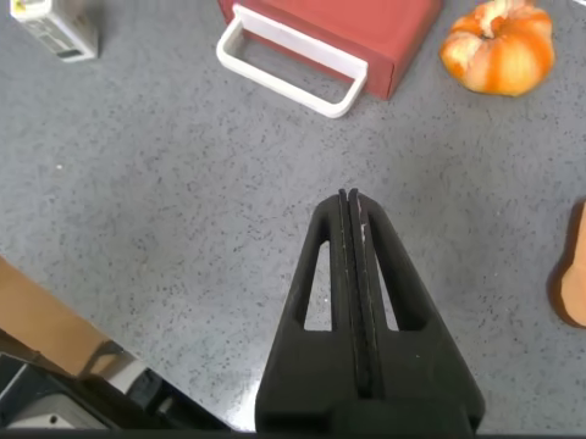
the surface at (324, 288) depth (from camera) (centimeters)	38.1
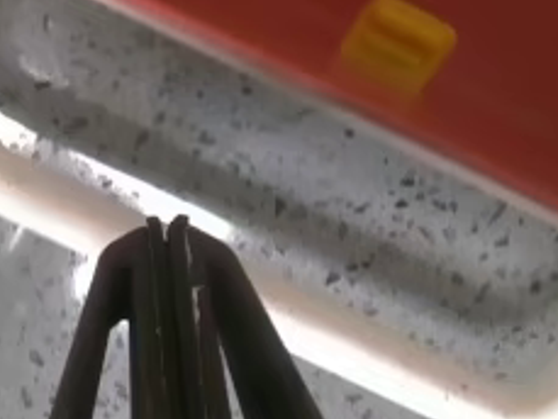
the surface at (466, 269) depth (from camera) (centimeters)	19.7
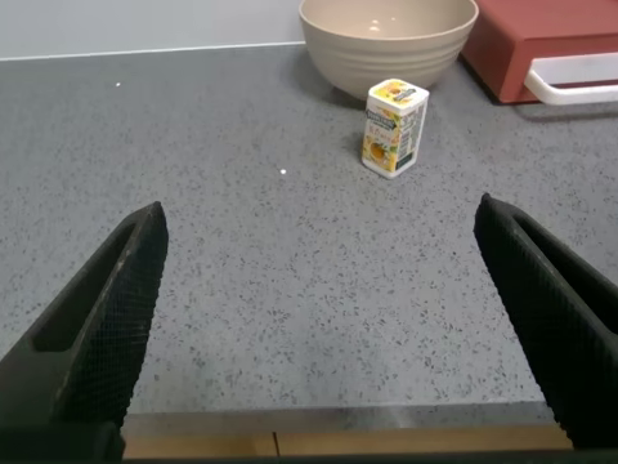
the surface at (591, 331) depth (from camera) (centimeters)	7.7
